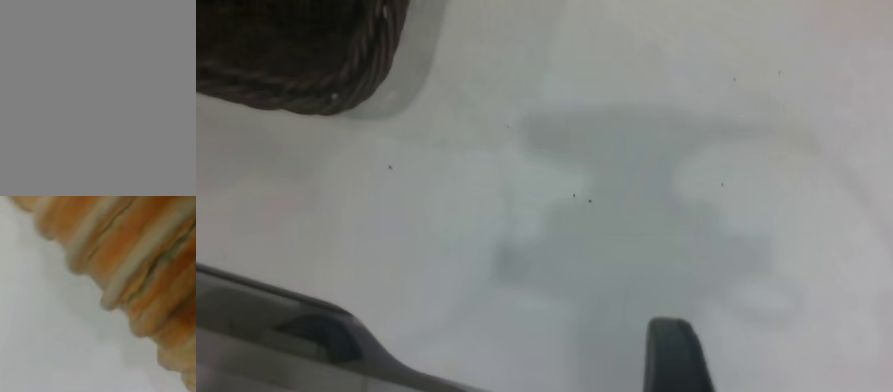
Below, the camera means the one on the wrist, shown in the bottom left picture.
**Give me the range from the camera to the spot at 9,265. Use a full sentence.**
The camera sees the spot at 9,265 at a depth of 7.2 inches.

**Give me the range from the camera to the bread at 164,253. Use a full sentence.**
The camera sees the bread at 164,253 at a depth of 4.3 inches.

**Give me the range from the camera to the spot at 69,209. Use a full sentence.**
The camera sees the spot at 69,209 at a depth of 4.6 inches.

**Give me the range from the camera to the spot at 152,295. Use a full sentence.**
The camera sees the spot at 152,295 at a depth of 4.4 inches.

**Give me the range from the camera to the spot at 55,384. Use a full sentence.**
The camera sees the spot at 55,384 at a depth of 7.0 inches.

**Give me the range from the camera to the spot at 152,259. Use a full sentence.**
The camera sees the spot at 152,259 at a depth of 4.3 inches.

